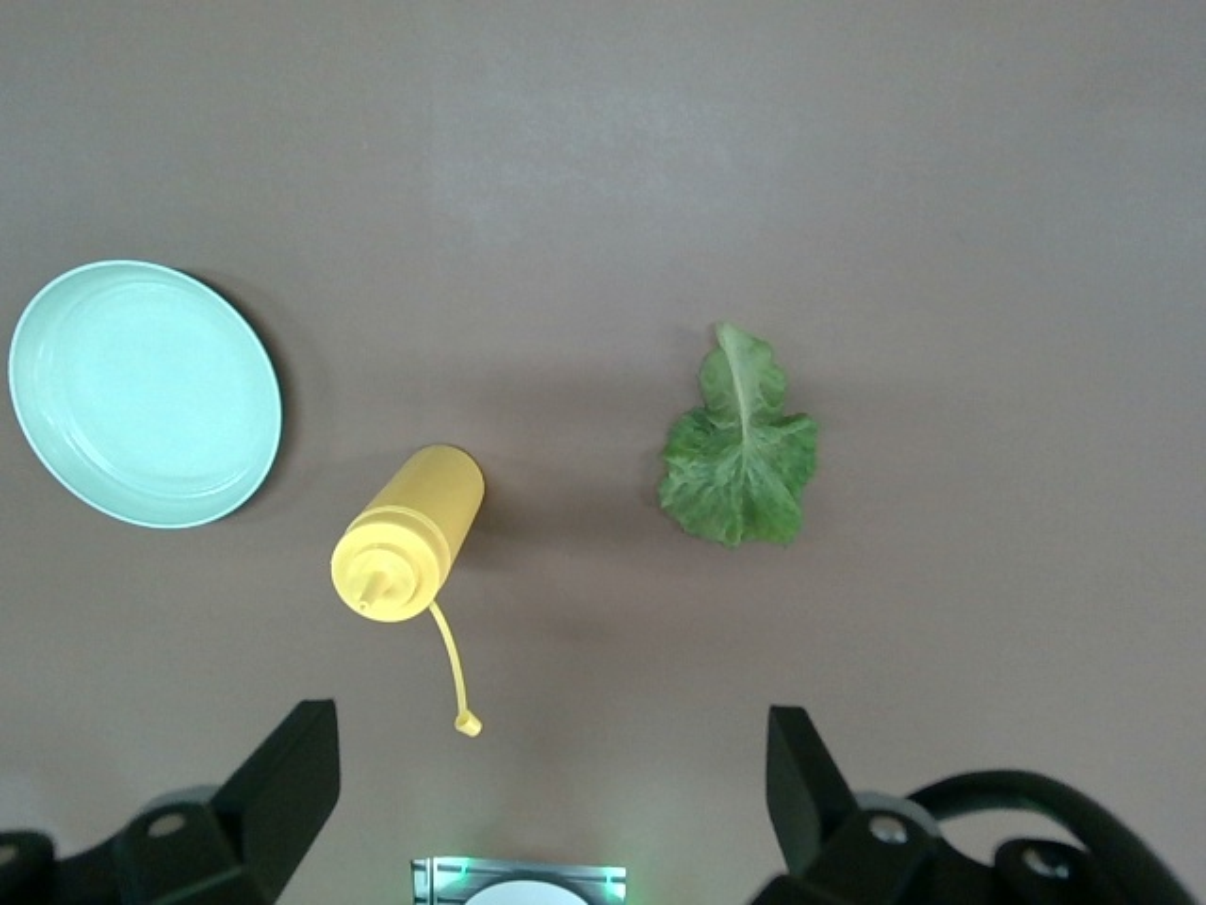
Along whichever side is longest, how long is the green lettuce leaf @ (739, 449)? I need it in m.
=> 0.154
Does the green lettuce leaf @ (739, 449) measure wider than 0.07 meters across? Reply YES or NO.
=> YES
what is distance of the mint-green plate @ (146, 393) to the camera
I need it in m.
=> 0.547
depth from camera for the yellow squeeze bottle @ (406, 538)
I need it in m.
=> 0.401
